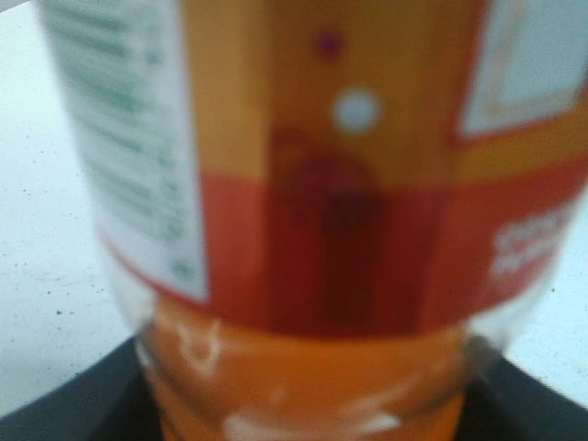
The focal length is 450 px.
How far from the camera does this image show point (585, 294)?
0.172 meters

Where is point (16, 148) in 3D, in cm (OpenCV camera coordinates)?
(-14.1, -2.9, 23.2)

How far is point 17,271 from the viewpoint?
16.8 cm

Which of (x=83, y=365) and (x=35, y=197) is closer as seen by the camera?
(x=83, y=365)

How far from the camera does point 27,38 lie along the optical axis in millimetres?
284

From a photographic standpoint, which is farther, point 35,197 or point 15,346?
point 35,197

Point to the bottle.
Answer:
(312, 231)

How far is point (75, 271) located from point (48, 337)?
1.14 inches

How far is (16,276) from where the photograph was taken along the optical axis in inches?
6.55

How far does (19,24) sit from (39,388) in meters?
0.245

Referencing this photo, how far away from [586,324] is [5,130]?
0.928 ft

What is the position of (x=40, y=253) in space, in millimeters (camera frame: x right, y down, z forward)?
(-98, 18, 176)

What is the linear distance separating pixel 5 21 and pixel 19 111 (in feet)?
0.237

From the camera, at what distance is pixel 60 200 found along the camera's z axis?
0.202 meters

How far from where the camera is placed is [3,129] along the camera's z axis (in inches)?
9.59

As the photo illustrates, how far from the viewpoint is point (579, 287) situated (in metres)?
0.175

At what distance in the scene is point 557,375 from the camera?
14.4 cm
